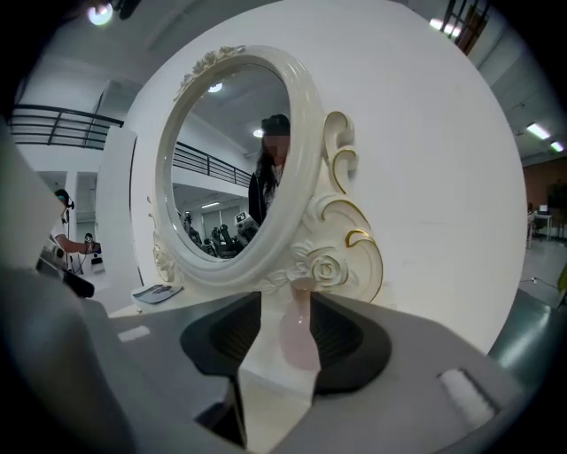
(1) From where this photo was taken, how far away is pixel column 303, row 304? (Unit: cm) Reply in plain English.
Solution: Along the camera's viewing axis, pixel column 303, row 304 is 20.3 centimetres out.
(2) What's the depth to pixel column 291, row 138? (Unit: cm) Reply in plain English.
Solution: In this image, the depth of pixel column 291, row 138 is roughly 17.6 centimetres.
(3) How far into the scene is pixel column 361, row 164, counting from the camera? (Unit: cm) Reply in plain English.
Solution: Along the camera's viewing axis, pixel column 361, row 164 is 15.5 centimetres out.
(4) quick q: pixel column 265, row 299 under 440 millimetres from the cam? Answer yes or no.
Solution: yes
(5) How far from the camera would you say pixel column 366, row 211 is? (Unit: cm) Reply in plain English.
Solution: Relative to the camera, pixel column 366, row 211 sits at a depth of 16.1 centimetres.
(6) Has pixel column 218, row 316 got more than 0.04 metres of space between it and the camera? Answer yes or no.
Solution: yes
